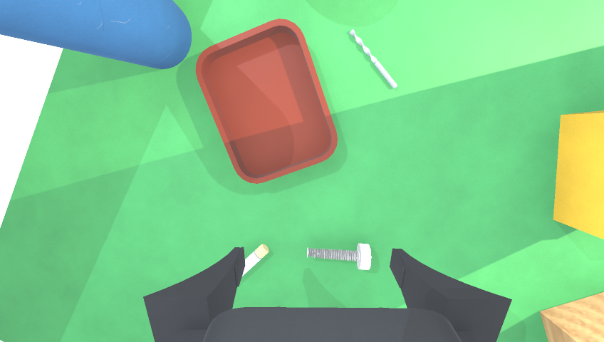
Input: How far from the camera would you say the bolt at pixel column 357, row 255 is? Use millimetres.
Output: Around 190 mm
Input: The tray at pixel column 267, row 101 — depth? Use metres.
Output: Around 0.182 m
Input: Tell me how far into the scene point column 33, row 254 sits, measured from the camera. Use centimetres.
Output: Around 21.6 cm
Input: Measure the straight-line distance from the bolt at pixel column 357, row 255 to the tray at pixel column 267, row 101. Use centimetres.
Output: Around 13.4 cm
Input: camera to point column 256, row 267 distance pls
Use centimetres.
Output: Around 20.9 cm
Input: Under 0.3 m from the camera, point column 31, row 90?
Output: No
